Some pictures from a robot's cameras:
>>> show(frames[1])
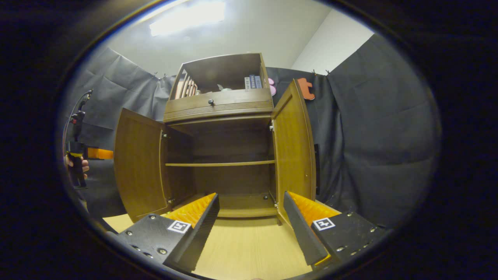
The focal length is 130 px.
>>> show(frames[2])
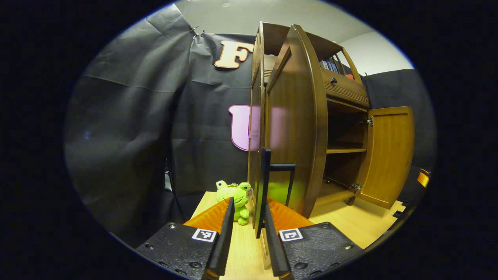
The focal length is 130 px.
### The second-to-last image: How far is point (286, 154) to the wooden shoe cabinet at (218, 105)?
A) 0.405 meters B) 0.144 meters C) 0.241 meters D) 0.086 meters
A

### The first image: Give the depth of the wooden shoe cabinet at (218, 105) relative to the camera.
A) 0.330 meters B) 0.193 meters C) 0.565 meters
C

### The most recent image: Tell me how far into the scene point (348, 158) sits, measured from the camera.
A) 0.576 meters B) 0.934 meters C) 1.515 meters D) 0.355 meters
A

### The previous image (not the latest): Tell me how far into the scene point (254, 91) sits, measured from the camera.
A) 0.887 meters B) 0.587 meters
B

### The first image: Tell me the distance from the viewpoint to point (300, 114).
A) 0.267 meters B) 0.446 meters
A

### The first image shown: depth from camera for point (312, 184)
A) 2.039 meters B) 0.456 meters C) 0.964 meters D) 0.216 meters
D

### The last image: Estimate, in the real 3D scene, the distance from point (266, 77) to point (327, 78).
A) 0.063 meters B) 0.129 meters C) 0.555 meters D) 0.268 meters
D

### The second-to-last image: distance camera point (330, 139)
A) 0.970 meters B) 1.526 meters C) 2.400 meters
A

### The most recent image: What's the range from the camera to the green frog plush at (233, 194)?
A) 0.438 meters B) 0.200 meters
A

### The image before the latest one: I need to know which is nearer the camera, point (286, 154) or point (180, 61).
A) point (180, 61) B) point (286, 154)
B

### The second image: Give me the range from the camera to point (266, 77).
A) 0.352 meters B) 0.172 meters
A

